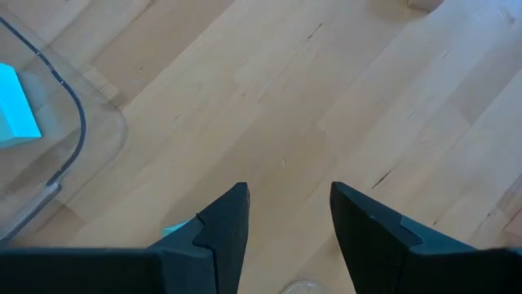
What's the planar correction from the current tool axis to the mint-teal block at [19, 127]?
Left 7.8in and up 0.1in.
Please report the distance between the lens and the mint-teal block at [19, 127].
About 7.9in.
